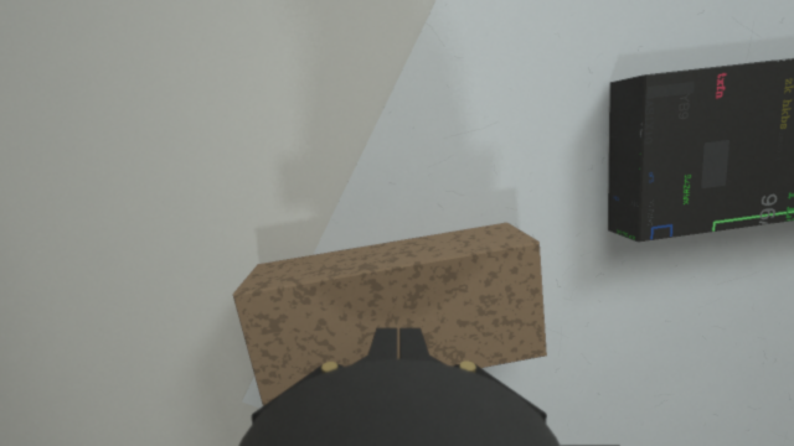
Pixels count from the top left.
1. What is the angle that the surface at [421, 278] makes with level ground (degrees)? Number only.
0
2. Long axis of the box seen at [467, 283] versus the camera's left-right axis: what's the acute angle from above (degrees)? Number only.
9
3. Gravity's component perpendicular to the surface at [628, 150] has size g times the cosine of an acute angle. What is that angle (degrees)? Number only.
90
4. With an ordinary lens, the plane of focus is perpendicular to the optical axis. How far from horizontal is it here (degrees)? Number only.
14
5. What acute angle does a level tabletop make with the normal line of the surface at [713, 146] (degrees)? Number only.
90
